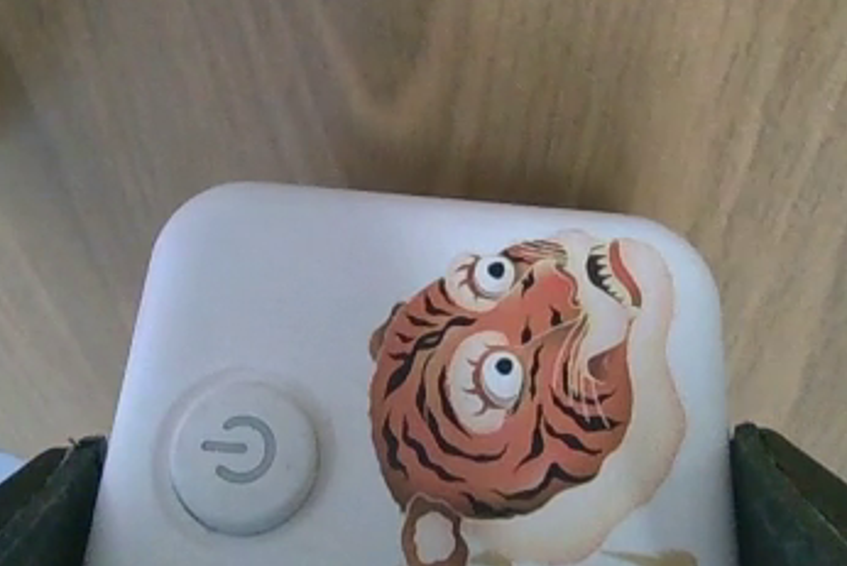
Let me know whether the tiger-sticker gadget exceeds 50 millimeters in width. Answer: Nope
